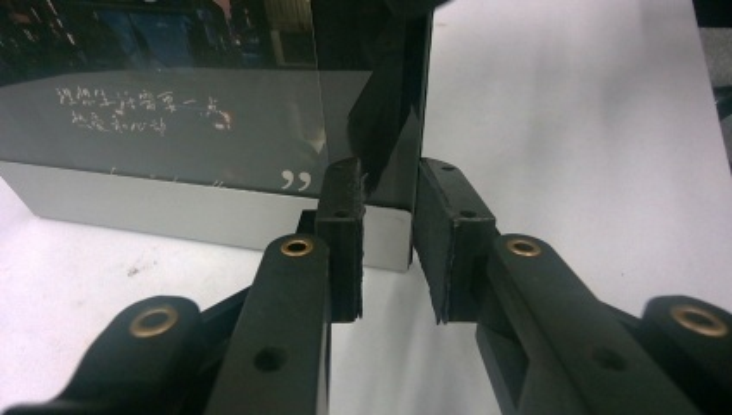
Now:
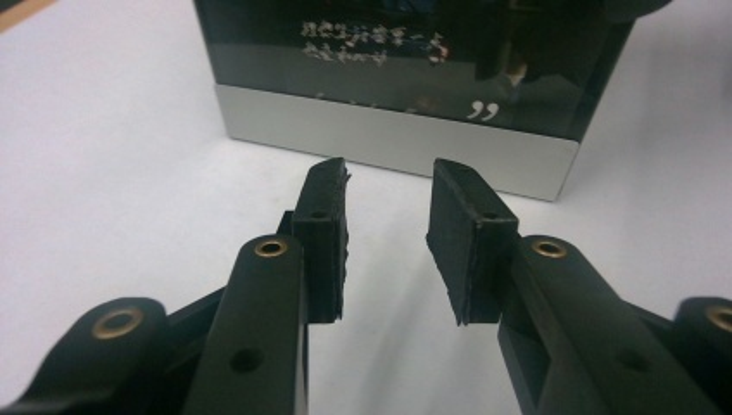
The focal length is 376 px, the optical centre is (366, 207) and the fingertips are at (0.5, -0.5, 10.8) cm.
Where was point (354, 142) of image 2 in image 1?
[173, 218]
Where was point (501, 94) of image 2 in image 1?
[308, 162]
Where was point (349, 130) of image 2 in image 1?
[161, 206]
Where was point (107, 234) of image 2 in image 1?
out of view
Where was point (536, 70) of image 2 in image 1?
[336, 130]
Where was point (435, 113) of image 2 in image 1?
[246, 185]
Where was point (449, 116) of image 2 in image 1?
[262, 188]
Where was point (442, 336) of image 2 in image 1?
out of view
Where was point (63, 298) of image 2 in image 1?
out of view
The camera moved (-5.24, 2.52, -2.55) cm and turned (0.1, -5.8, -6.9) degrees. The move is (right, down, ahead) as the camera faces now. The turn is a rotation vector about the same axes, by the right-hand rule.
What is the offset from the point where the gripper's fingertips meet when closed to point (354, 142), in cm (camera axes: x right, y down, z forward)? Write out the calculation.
Same point in image 1: (173, 218)
Lens distortion: small
Corrected for the turn = (173, 218) rotated by (-0.1, 5.8, 6.9) degrees = (219, 198)
Parallax in x = 219 - 354 = -135 px
Pixels from centre = 219 - 366 = -147 px
Depth = (focal length * move right - pixels from centre * move ahead) / parallax = (376 * (-5.24) - (-147) * (-2.55)) / (-135) = (-1970.24 - 374.85) / (-135) = -2345.09 / (-135) = 17.4 cm
Right of the camera = (x - centre x) * depth / focal length = (354 - 366) * 17.4 / 376 = -0.6 cm
Down from the camera = (y - centre y) * depth / focal length = (142 - 207) * 17.4 / 376 = -3.0 cm
From the fingertips = (right, down, depth) - fingertips = (-0.6, -3.0, 17.4) - (0.5, -0.5, 10.8) = (-1.1, -2.5, 6.6) cm
Would closing now pinch that exact spot? no
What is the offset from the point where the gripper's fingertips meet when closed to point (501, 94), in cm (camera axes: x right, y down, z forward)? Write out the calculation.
Same point in image 1: (308, 162)
Lens distortion: small
Corrected for the turn = (308, 162) rotated by (-0.1, 5.8, 6.9) degrees = (352, 159)
Parallax in x = 352 - 501 = -149 px
Pixels from centre = 352 - 366 = -14 px
Depth = (focal length * move right - pixels from centre * move ahead) / parallax = (376 * (-5.24) - (-14) * (-2.55)) / (-149) = (-1970.24 - 35.7) / (-149) = -2005.94 / (-149) = 13.5 cm
Right of the camera = (x - centre x) * depth / focal length = (501 - 366) * 13.5 / 376 = 4.8 cm
Down from the camera = (y - centre y) * depth / focal length = (94 - 207) * 13.5 / 376 = -4.1 cm
From the fingertips = (right, down, depth) - fingertips = (4.8, -4.1, 13.5) - (0.5, -0.5, 10.8) = (4.3, -3.6, 2.7) cm
Would closing now pinch that exact spot? no
